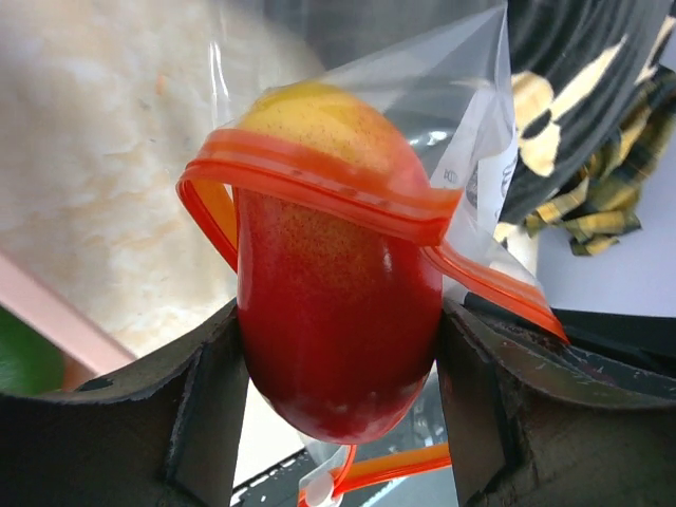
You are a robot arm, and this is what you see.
(1) Tell me the along-axis distance from the gripper's tips to the green lime at (32, 363). Measure in cm. Leave out the unit.
Solution: 1.1
(2) What's the left-right separation from the fingertips to the green lime at (32, 363)? Measure in cm. Leave out the unit. Positive means right.
Solution: -16.4
